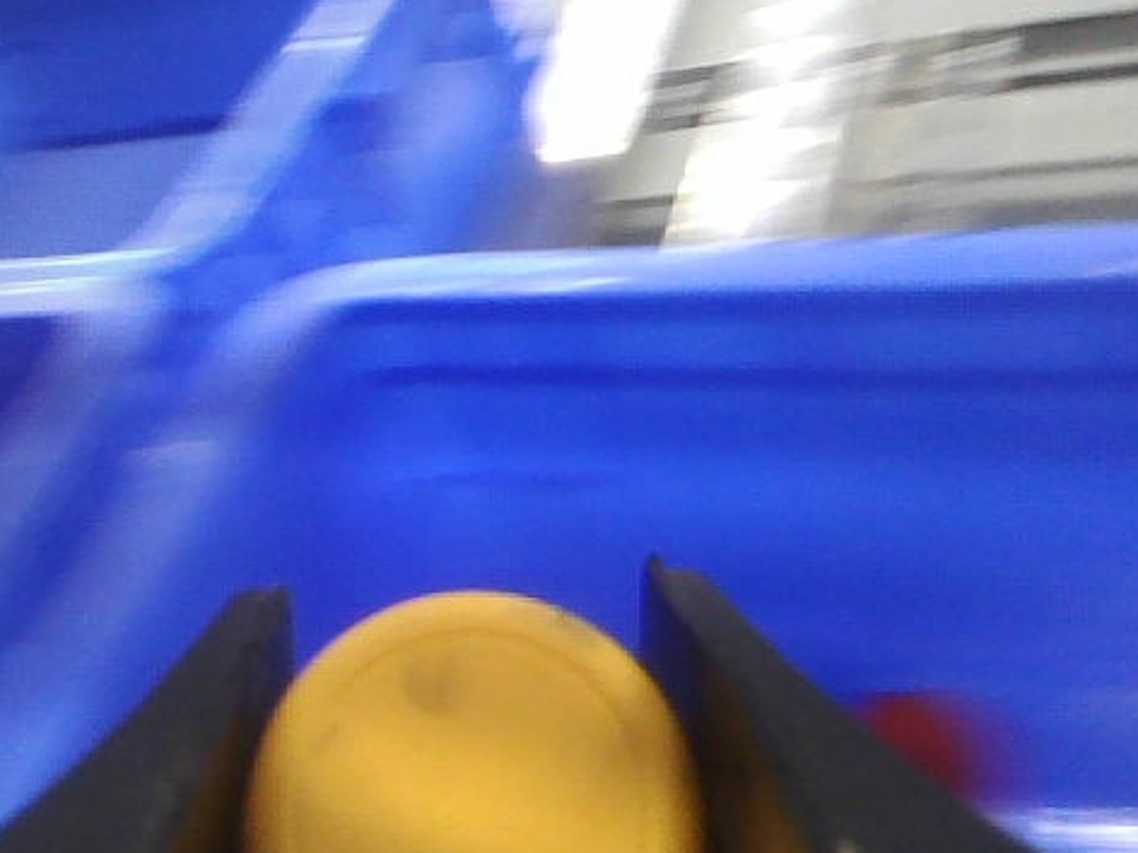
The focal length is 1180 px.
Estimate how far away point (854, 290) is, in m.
0.262
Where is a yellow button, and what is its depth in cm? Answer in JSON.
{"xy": [476, 784], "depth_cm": 8.9}
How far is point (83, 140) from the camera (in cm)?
80.6
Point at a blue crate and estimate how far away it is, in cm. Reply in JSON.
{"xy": [936, 451], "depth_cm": 29.3}
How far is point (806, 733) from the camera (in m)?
0.084
